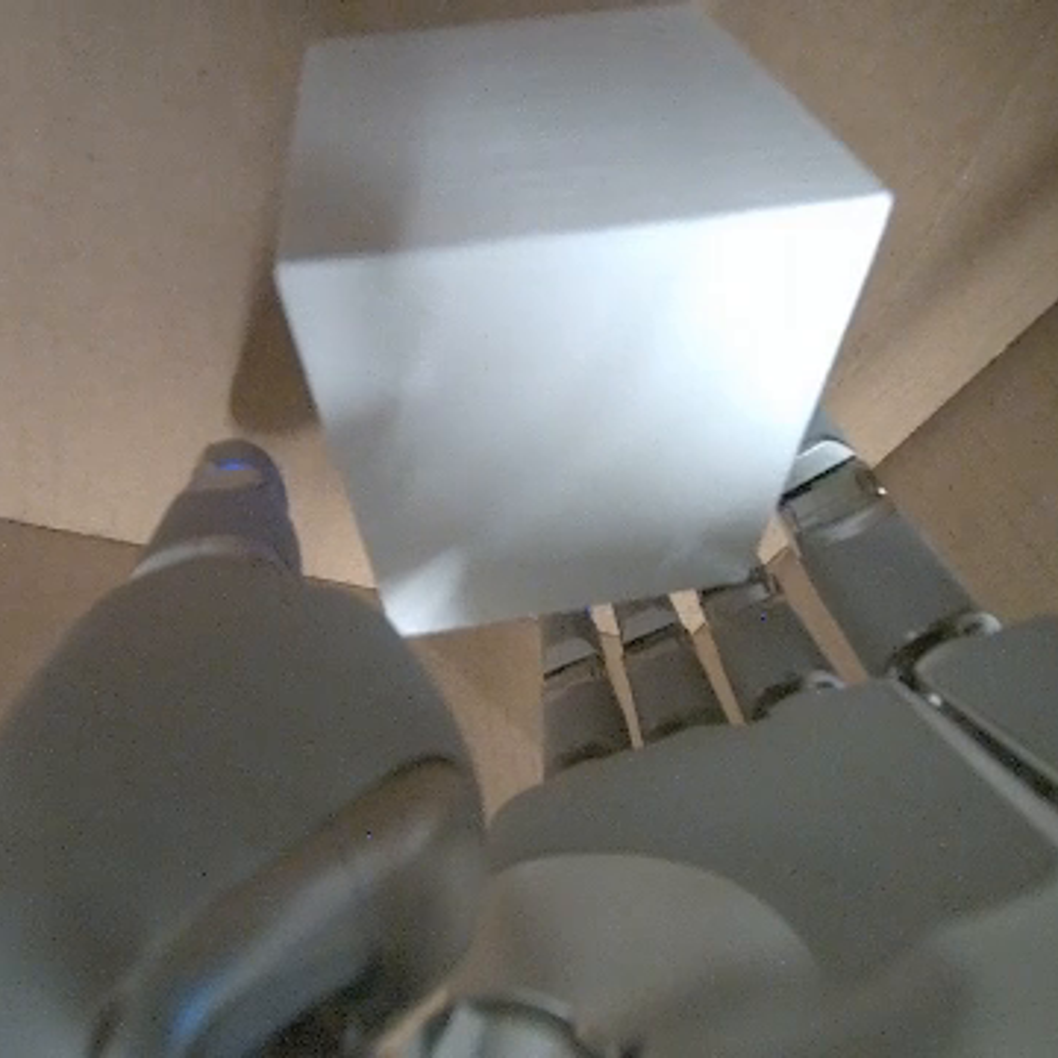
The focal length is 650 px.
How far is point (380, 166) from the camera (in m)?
0.083
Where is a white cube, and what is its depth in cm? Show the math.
Pixel: (574, 310)
Opposite edges: (299, 350), (873, 256)
Apparent size = √((873 − 299)² + (350 − 256)²) = 582 px
True size ≈ 6.9 cm
Depth = focal length × true size ÷ apparent size = 650 × 6.9 ÷ 582 = 7.7 cm
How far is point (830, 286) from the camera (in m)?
0.080
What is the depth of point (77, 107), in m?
0.112
